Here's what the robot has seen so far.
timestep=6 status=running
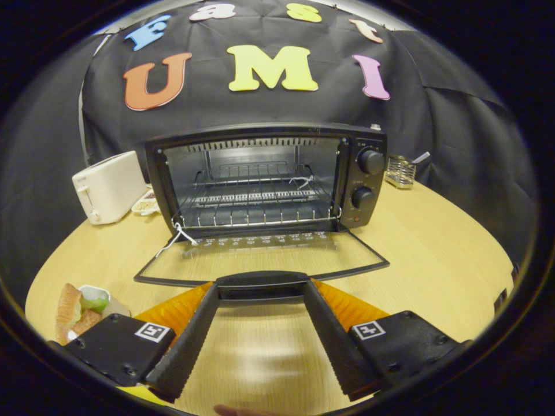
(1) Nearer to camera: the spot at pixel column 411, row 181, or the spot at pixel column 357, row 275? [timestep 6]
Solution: The spot at pixel column 357, row 275
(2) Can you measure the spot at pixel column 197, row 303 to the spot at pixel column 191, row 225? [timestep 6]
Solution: 19.2 centimetres
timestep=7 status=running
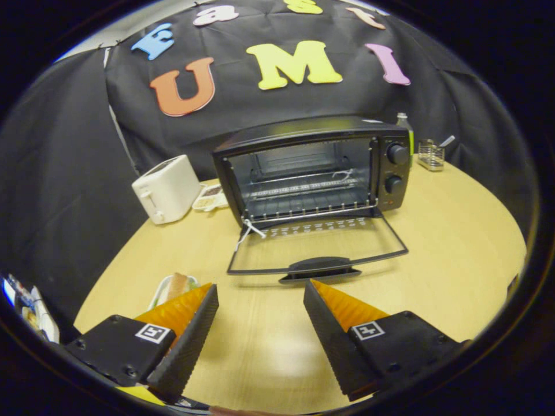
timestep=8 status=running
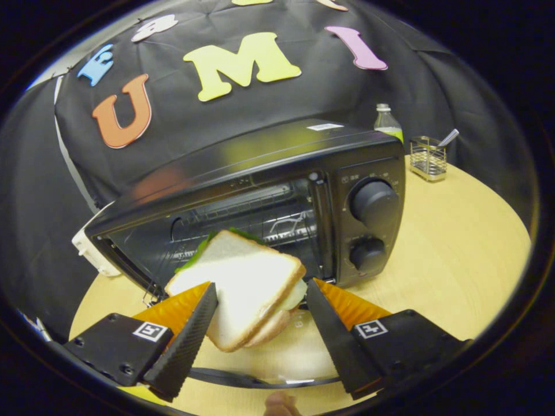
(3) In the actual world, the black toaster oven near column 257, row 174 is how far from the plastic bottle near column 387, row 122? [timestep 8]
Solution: 32.2 centimetres
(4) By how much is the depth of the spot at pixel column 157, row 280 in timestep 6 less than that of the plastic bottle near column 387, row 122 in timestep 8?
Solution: 6.9 centimetres
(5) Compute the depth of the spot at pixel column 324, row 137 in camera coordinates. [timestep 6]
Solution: 21.1 centimetres
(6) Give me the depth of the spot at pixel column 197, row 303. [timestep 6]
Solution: 10.4 centimetres
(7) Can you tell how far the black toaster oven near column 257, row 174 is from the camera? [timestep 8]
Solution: 10.9 centimetres
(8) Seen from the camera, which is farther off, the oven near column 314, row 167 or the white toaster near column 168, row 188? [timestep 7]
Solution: The oven
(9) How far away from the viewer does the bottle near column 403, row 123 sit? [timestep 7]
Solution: 39.2 centimetres
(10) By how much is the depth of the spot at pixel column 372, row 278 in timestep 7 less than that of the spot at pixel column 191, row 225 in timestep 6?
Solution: 4.5 centimetres
